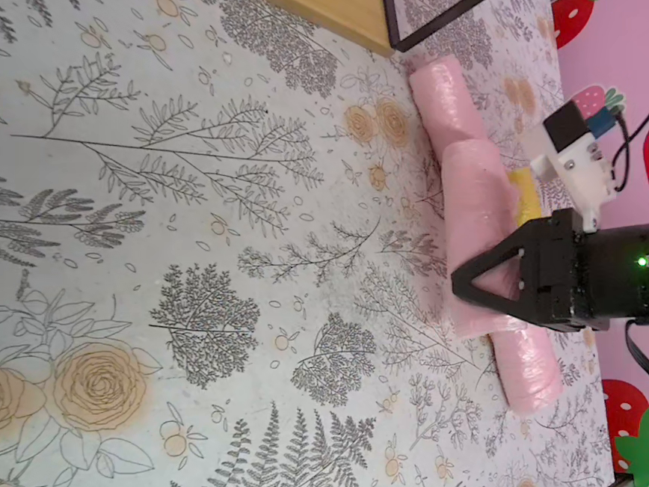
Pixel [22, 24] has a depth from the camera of 0.285 meters.
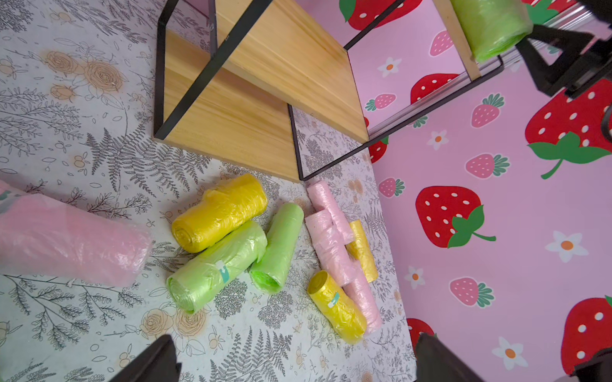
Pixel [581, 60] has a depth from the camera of 0.287 meters.
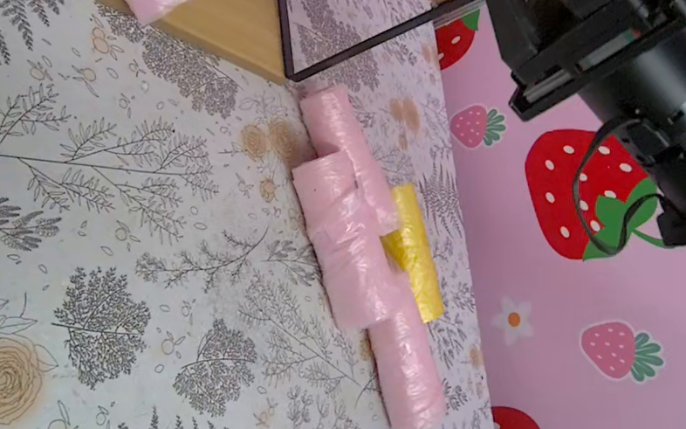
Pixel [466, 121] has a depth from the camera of 0.883 meters.
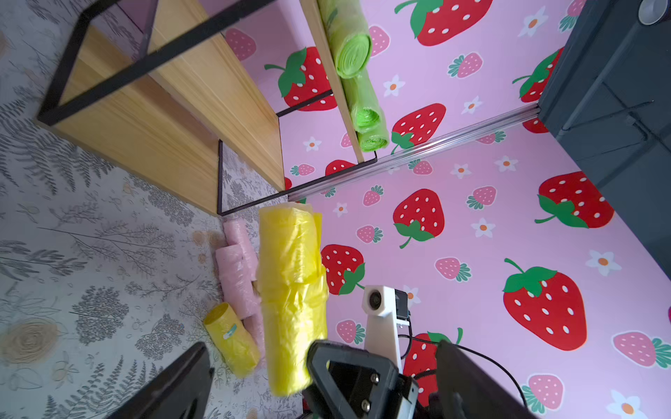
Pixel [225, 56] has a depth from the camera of 0.386 meters.
